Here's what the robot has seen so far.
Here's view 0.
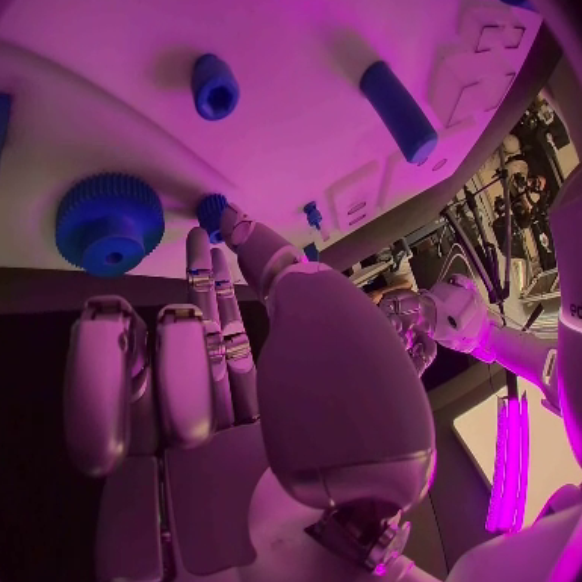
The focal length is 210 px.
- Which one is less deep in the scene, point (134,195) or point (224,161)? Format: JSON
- {"result": "point (134,195)"}
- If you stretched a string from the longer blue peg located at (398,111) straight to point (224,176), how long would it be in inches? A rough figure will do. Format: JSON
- {"result_in": 4}
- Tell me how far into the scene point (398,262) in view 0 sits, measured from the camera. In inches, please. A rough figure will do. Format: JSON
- {"result_in": 55}
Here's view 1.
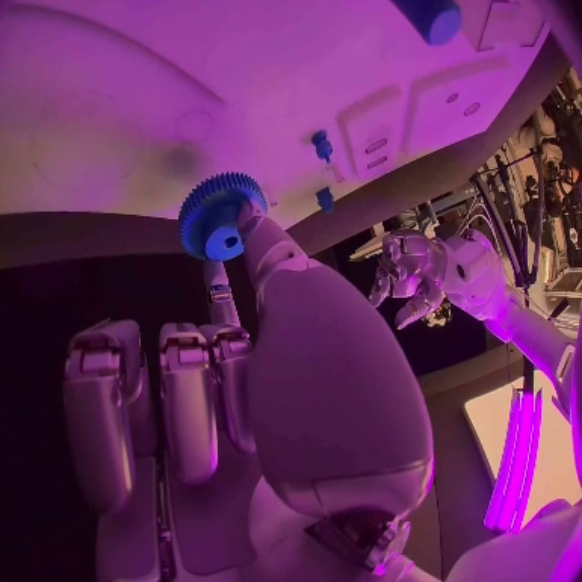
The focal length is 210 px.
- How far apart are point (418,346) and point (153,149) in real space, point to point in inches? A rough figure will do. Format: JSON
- {"result_in": 122}
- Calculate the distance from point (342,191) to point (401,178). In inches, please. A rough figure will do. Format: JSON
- {"result_in": 5}
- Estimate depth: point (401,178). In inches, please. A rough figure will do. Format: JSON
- {"result_in": 12}
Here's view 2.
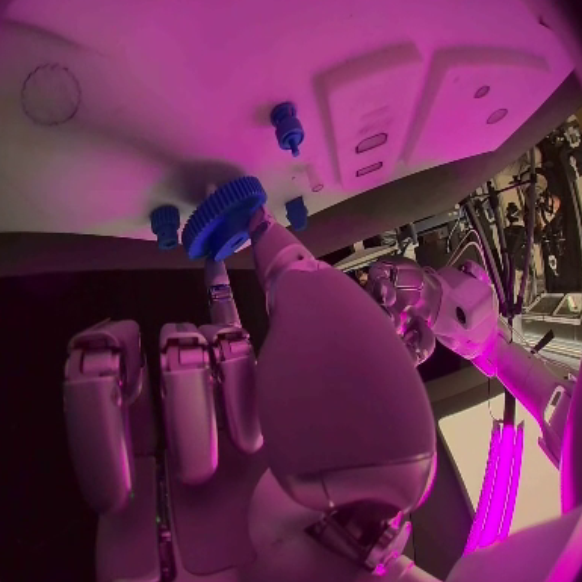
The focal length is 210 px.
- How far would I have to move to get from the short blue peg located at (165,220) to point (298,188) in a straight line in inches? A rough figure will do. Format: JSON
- {"result_in": 5}
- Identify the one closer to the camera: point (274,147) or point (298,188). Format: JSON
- {"result": "point (274,147)"}
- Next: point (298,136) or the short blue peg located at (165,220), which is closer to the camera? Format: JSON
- {"result": "point (298,136)"}
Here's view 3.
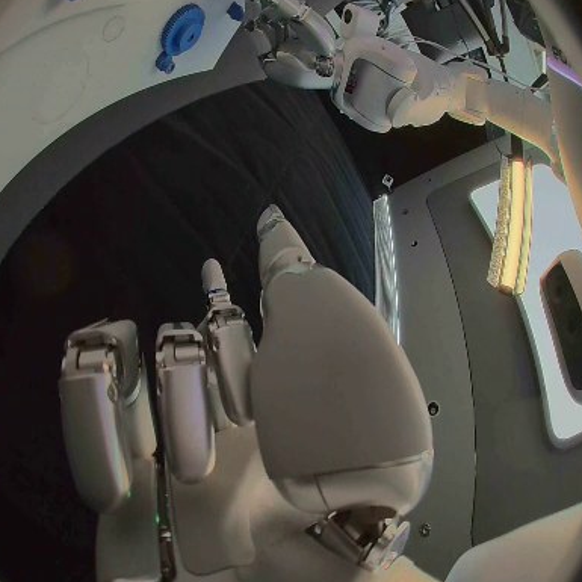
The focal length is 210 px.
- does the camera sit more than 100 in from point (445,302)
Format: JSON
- {"result": false}
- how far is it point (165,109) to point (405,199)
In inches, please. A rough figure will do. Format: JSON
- {"result_in": 109}
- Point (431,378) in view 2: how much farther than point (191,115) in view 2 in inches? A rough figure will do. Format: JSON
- {"result_in": 95}
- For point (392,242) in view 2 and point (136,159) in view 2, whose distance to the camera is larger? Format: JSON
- {"result": "point (392,242) in view 2"}
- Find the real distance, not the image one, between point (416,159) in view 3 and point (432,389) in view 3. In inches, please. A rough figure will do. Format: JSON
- {"result_in": 93}
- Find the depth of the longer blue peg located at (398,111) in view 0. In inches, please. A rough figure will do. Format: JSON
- {"result_in": 3}
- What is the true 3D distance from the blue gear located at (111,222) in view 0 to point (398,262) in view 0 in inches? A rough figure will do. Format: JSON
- {"result_in": 63}
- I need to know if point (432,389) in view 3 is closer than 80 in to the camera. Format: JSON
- {"result": true}
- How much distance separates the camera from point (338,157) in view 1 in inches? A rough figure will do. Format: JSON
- {"result_in": 8}
